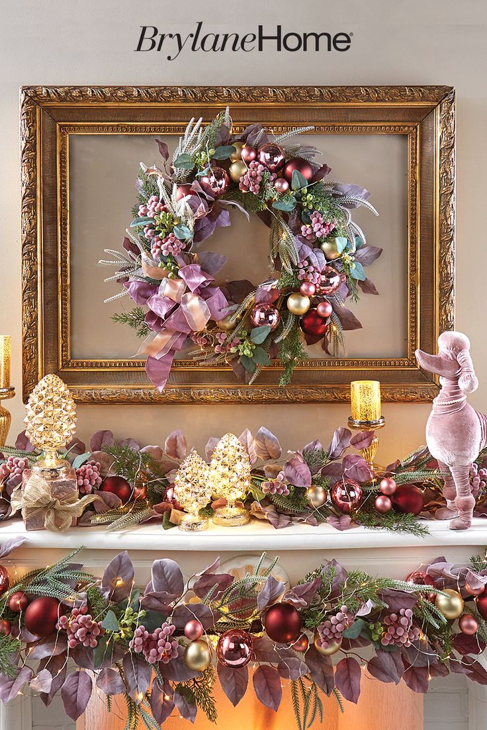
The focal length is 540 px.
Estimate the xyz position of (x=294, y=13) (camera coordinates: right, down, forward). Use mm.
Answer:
(120, -824, 1258)

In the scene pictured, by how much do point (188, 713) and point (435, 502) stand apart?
625mm

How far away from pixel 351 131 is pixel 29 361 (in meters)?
0.93

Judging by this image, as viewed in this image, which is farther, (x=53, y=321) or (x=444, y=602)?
(x=53, y=321)

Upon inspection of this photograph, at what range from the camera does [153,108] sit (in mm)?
1237

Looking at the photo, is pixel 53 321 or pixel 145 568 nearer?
pixel 145 568

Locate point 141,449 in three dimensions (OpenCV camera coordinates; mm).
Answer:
(-243, 201, 1279)

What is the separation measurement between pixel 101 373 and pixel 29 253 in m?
0.32

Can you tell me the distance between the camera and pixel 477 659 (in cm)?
104

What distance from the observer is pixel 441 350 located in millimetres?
1032

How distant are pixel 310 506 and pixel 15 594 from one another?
573 millimetres

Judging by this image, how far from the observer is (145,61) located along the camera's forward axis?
1263 millimetres

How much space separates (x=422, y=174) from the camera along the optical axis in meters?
1.25

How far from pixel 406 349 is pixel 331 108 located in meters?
0.59

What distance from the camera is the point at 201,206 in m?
1.12

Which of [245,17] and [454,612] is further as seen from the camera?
[245,17]

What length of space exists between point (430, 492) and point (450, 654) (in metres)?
0.31

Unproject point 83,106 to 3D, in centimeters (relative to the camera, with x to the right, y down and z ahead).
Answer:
(-37, -60, 124)

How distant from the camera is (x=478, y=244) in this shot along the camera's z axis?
1.29 meters

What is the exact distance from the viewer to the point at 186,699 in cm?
93

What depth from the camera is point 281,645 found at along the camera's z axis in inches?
37.4
